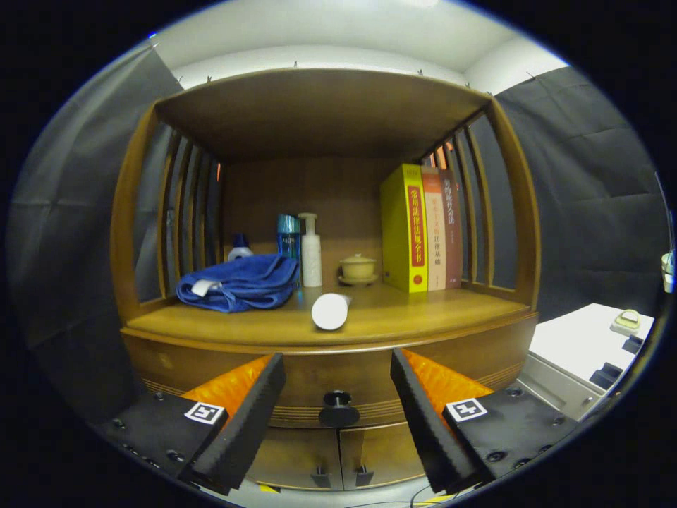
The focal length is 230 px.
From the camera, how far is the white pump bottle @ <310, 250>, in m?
roughly 0.570 meters
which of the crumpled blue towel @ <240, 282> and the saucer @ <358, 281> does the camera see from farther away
the saucer
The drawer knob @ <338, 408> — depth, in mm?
roughly 176 millimeters
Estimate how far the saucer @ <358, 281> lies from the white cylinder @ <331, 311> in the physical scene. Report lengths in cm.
roughly 30.1 centimeters
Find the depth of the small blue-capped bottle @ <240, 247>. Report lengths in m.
roughly 0.564 meters
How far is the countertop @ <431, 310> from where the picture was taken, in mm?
roughly 309 millimeters
